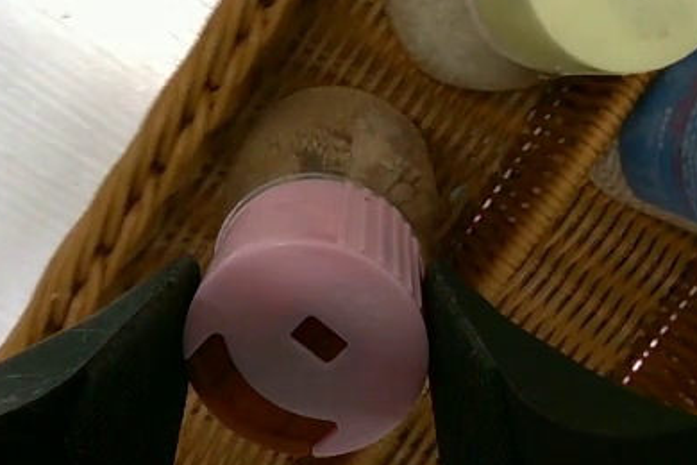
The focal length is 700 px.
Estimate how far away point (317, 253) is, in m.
0.12
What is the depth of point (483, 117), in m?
0.25
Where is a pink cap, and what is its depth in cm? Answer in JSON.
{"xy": [311, 285], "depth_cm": 12.5}
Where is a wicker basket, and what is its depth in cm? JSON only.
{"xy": [672, 315], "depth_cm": 25.6}
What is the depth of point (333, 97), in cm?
22.4
